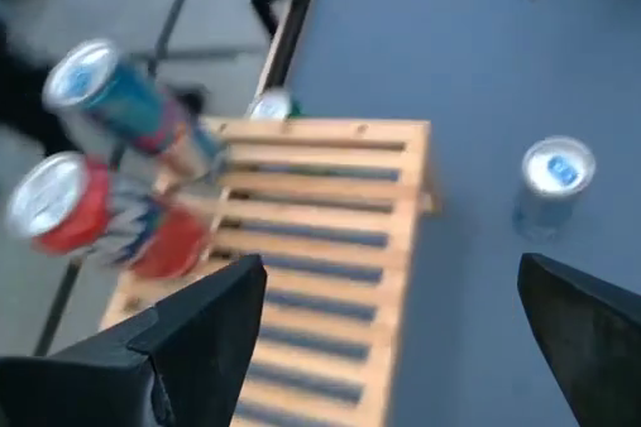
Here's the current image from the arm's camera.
Suppose you tipped the photo onto its side so its top edge faced right. Which of the red can @ [85, 219] or the blue can @ [129, 99] would sit nearer the left edge?
the red can

To keep a napkin apart from the red can @ [85, 219], which side of the photo, right or left, should it be placed on?
right

Suppose the red can @ [85, 219] gets flicked horizontally so it crosses the whole picture before leaving. Does it go left or right?
right

Which way, left or right, would I slide the gripper in a photo edit to move it toward the blue can @ [129, 99]?
left

